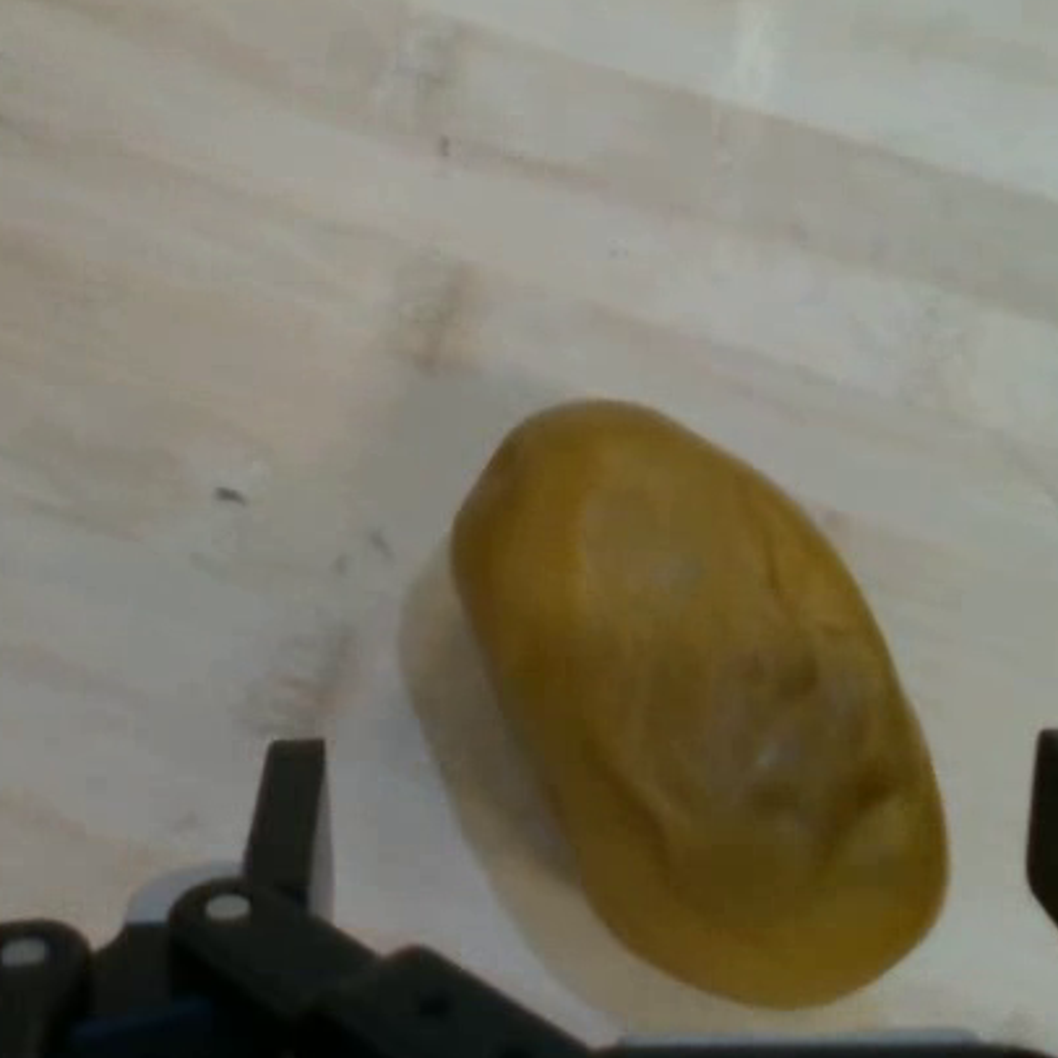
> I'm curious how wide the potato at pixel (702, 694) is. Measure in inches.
2.0 in
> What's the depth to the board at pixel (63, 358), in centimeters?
28.8 cm
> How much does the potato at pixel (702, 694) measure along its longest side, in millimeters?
93 mm
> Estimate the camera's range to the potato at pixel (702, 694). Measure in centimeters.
21.3 cm
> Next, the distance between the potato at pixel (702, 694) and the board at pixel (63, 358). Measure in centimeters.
13.7 cm
